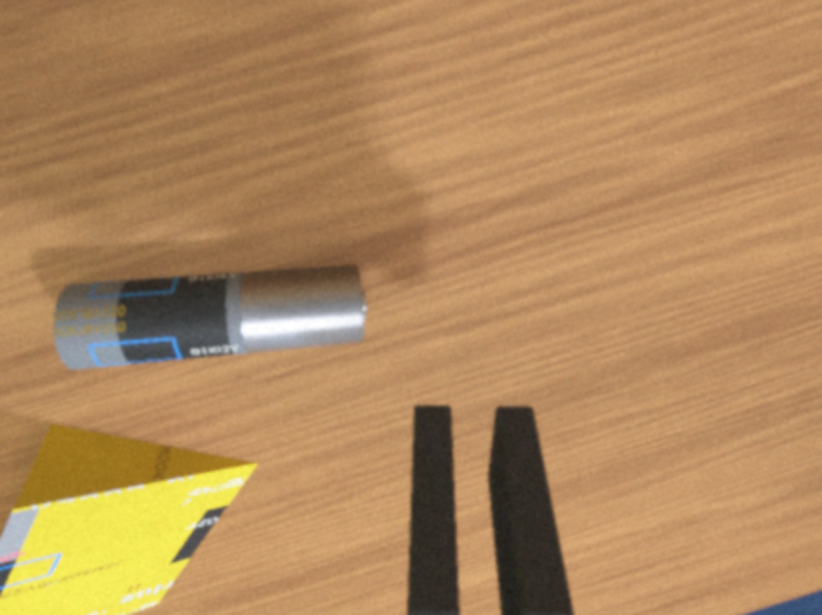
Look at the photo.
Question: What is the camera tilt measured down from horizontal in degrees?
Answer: 48

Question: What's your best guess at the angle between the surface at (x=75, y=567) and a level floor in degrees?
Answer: 23

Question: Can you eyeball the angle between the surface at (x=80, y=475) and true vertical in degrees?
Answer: 0

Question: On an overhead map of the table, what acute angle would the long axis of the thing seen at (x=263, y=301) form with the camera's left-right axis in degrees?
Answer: 3

